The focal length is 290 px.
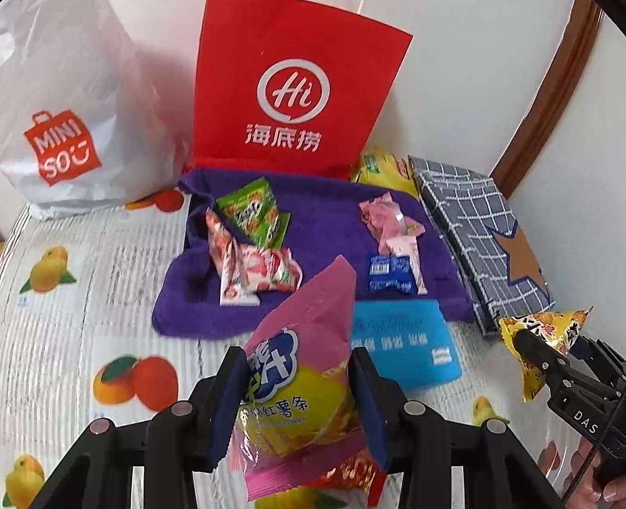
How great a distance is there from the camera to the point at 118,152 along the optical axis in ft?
0.814

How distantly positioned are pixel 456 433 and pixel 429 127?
56.8 cm

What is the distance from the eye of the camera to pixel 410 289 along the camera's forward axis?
31.9 cm

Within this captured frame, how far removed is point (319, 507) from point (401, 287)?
0.247 meters

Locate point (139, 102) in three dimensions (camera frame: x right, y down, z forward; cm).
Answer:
(-18.7, -17.4, 24.1)

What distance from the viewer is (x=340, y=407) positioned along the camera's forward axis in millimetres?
91

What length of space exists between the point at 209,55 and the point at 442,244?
0.379 m

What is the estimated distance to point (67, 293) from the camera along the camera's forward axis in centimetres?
21.7

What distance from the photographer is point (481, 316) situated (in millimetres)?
347

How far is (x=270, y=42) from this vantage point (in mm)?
243

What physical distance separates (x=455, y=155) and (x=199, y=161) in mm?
533

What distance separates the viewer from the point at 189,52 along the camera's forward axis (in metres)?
0.306

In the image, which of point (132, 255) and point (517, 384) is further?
point (517, 384)

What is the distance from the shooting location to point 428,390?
0.877ft

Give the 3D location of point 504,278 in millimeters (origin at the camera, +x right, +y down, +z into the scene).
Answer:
(330, 33, 410)

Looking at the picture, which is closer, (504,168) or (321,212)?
(321,212)

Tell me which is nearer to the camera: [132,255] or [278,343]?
[278,343]

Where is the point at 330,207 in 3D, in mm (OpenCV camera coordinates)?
(25, -67, 405)

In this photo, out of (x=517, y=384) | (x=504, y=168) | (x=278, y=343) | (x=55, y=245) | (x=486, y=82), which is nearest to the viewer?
(x=278, y=343)

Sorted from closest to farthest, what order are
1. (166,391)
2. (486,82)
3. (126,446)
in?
(126,446), (166,391), (486,82)

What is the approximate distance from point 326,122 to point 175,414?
349 mm

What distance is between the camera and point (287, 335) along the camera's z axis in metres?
0.104

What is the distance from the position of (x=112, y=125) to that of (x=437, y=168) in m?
0.519
